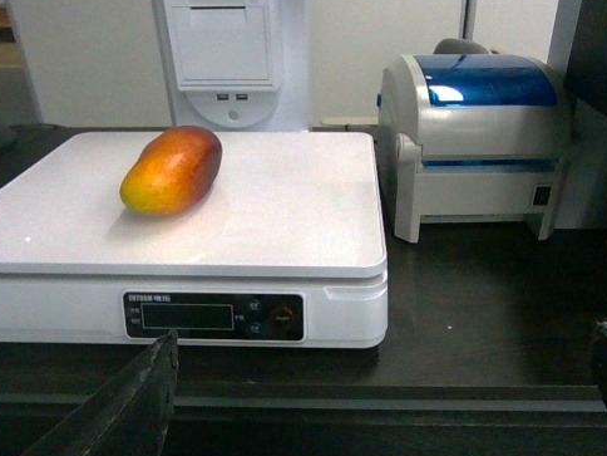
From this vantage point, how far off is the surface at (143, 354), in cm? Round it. 9
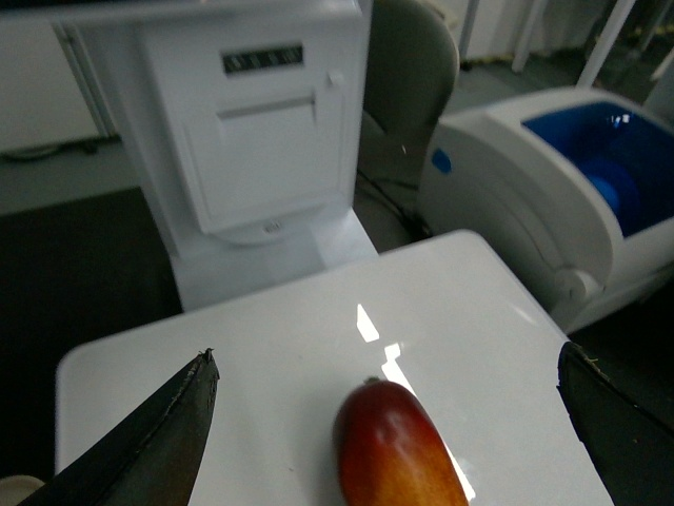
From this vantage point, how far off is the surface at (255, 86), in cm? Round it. 27
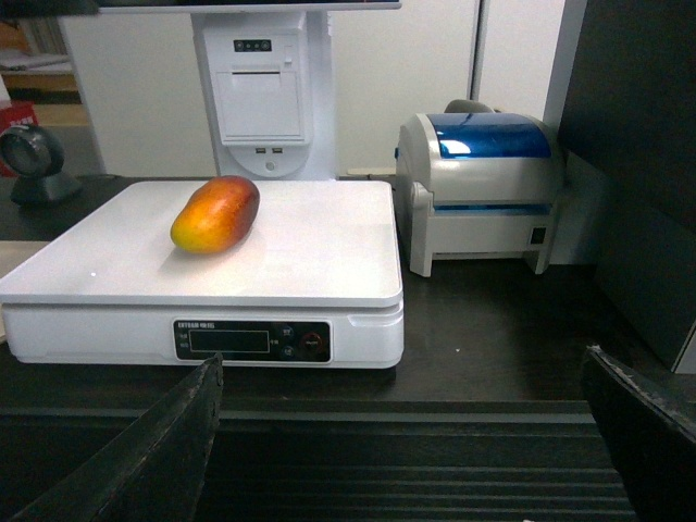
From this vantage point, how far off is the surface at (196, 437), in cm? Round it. 9
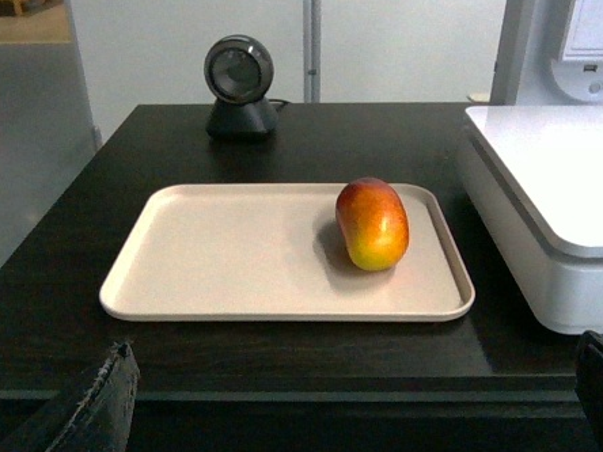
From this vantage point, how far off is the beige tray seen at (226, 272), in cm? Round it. 48
